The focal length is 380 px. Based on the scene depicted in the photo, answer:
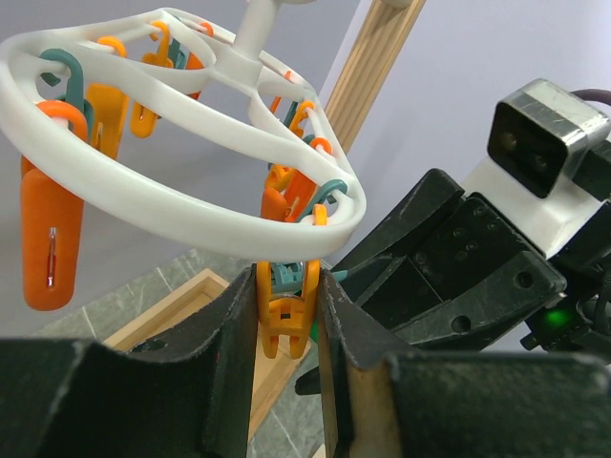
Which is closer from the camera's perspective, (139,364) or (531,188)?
(139,364)

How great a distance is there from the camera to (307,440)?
568 mm

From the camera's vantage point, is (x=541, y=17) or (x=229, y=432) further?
(x=541, y=17)

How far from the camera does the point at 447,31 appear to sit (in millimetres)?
689

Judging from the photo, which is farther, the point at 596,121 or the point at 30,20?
the point at 30,20

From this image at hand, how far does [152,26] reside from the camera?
0.621 feet

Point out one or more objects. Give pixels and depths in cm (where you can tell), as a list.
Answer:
- hanger (191,205)
- orange clothespin (284,329): 14.2 cm

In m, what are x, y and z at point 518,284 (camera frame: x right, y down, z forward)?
(0.095, 0.024, 0.163)

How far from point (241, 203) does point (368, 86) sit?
51.1 centimetres

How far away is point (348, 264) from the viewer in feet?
0.641

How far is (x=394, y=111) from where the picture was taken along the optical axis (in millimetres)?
785

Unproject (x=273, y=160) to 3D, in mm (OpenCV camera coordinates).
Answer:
(-13, -30, 158)

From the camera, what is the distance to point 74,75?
0.405 feet

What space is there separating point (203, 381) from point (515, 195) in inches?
7.19

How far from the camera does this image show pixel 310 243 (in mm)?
109

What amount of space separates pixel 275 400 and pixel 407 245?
44.5 centimetres

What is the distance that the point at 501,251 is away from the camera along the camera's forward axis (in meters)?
0.182

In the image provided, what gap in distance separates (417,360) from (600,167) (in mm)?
171
